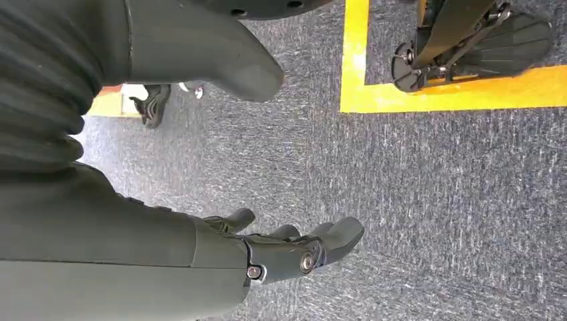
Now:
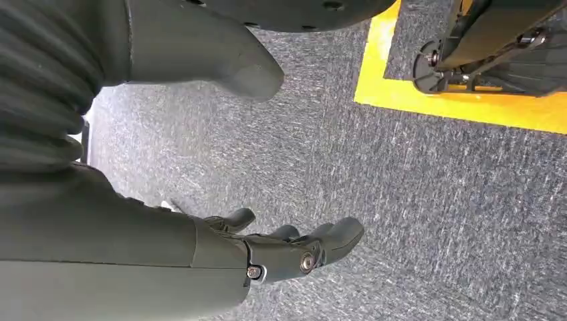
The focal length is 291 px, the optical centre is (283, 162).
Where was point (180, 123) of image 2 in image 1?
[171, 163]
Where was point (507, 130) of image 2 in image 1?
[492, 112]
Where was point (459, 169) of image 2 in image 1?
[454, 159]
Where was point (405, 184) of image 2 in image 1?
[405, 183]
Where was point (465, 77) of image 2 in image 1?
[442, 68]
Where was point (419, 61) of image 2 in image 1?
[396, 64]
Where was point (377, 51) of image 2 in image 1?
[354, 61]
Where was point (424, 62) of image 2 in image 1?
[401, 63]
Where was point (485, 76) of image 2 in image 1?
[460, 65]
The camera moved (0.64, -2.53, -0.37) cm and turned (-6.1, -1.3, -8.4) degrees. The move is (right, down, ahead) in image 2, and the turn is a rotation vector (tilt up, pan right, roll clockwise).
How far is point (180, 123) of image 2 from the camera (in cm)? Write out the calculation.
Same point in image 1: (171, 163)
Lens distortion: small
Corrected for the turn = (171, 163) rotated by (6.1, 1.3, 8.4) degrees = (181, 116)
Disparity in y = 116 - 123 = -7 px, too small to triangulate
Depth ≈ 113.3 cm
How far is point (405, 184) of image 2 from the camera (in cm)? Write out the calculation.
Same point in image 1: (405, 183)
Lens distortion: small
Corrected for the turn = (405, 183) rotated by (6.1, 1.3, 8.4) degrees = (410, 170)
Disparity in y = 170 - 184 = -14 px
Pixels from centre = 170 - 162 = 8 px
Depth = (focal length · move down - pixels from centre · move ahead) / disparity = (291 · (-2.53) - 8 · (-0.37)) / (-14) = (-736.23 - (-2.96)) / (-14) = -733.27 / (-14) = 52.4 cm
